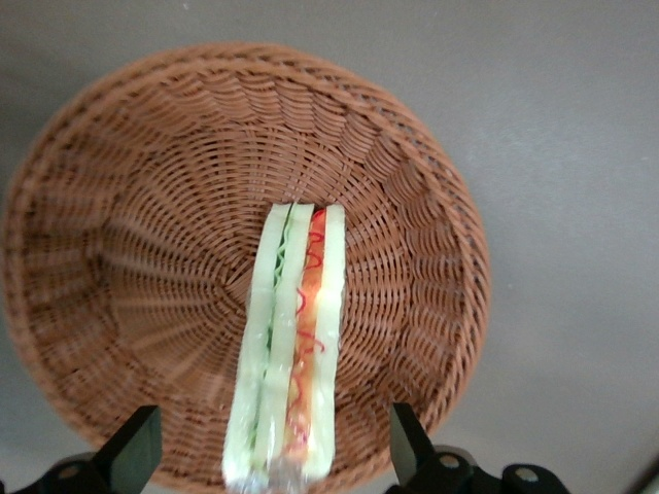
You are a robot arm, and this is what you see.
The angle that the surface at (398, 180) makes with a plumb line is 29°.
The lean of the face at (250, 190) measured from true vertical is 89°.
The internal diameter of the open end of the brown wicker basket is 0.269 m.
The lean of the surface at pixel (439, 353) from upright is 31°.
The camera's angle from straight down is 14°.
